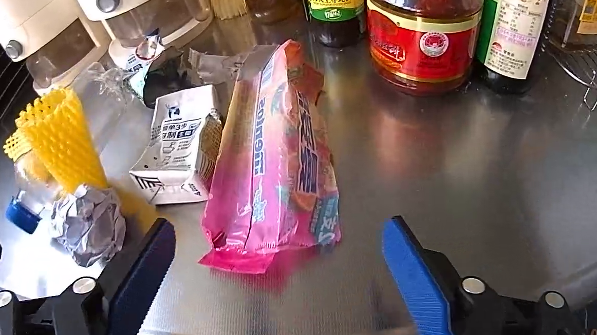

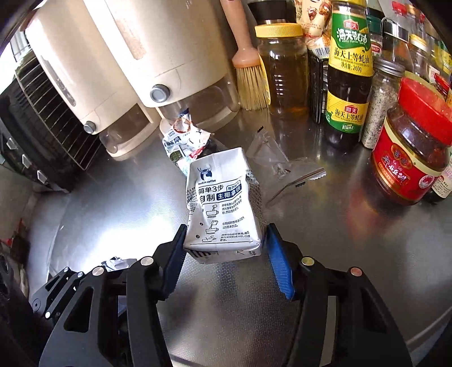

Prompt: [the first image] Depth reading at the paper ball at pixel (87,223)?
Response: 15.8 cm

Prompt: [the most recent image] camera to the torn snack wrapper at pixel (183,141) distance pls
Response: 21.5 cm

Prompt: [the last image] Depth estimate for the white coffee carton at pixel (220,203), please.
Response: 11.8 cm

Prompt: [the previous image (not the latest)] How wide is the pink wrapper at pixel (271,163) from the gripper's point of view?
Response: 7.4 cm

